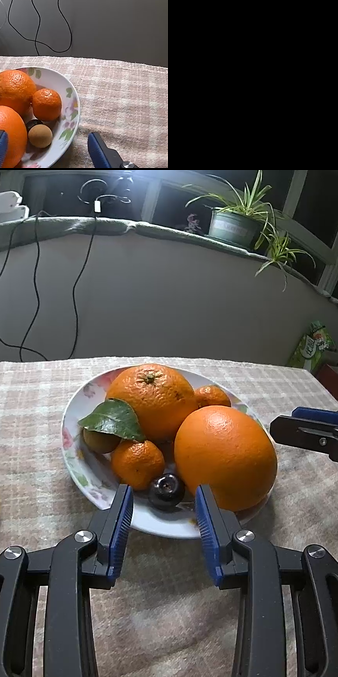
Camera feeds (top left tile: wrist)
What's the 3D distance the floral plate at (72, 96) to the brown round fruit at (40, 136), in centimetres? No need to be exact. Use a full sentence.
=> Taking depth into account, the floral plate at (72, 96) and the brown round fruit at (40, 136) are 6 centimetres apart.
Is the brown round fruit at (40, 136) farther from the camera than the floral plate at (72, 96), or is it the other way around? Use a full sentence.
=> Seen from the camera, of the brown round fruit at (40, 136) and the floral plate at (72, 96) the further one is the floral plate.
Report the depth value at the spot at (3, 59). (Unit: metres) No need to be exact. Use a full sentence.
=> From the viewpoint of this photo, the spot at (3, 59) is 0.33 metres away.
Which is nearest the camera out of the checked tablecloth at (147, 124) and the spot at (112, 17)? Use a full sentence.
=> Of the two, the checked tablecloth at (147, 124) and the spot at (112, 17), the one nearest the camera is the checked tablecloth at (147, 124).
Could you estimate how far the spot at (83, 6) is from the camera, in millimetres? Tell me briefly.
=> The depth of the spot at (83, 6) is 479 millimetres.
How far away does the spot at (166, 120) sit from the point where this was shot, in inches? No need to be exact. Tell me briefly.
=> The spot at (166, 120) is at a depth of 7 inches.
